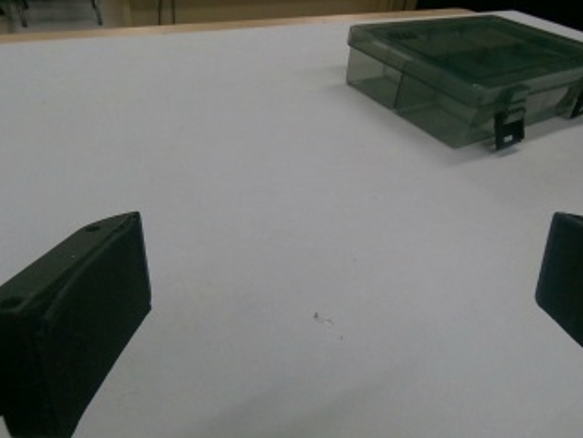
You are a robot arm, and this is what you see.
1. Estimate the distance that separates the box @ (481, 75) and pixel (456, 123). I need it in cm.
3.4
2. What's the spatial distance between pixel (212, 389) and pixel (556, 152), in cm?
28.9
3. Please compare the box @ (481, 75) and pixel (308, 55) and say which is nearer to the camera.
box @ (481, 75)
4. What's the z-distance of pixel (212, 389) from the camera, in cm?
13.1
